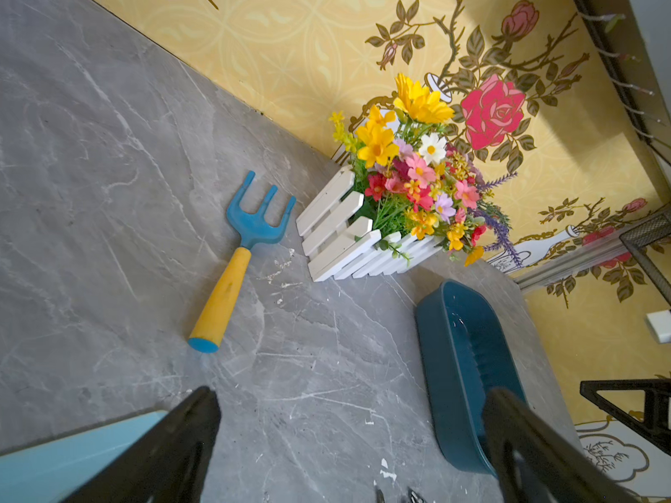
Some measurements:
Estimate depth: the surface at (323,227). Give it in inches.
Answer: around 13.8 inches
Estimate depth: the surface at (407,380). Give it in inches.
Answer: around 15.2 inches
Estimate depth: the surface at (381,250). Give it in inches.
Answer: around 12.7 inches
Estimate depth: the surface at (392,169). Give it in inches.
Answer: around 11.3 inches
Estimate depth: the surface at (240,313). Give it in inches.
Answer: around 11.5 inches
